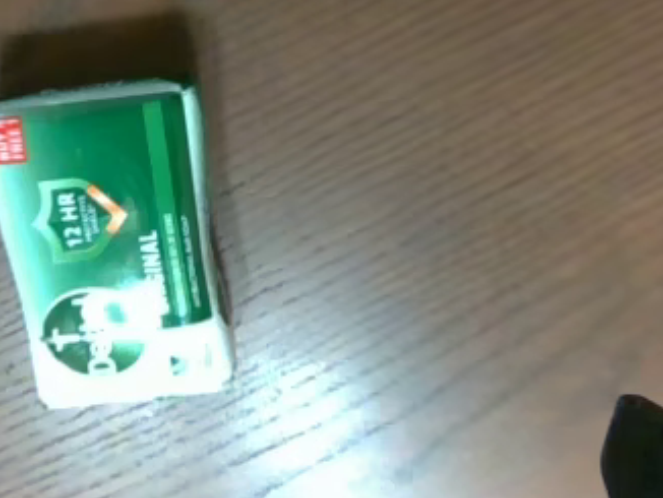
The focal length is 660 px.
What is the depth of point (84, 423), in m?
0.217
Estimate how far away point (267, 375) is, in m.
0.216
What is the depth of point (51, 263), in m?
0.166
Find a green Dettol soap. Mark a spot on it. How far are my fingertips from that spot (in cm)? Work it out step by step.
Where the fingertips would meet: pixel (275, 444), depth: about 9.5 cm
Green Dettol soap: pixel (90, 155), depth: about 15.7 cm
Ahead = object depth - fingertip depth = 15.7 - 9.5 = 6.2 cm
Right of the fingertips: about -4.4 cm
Down from the fingertips: about -4.6 cm
Straight-line distance = sqrt(ahead^2 + right^2 + down^2) = sqrt(6.2^2 + (-4.4)^2 + (-4.6)^2) = 8.9 cm
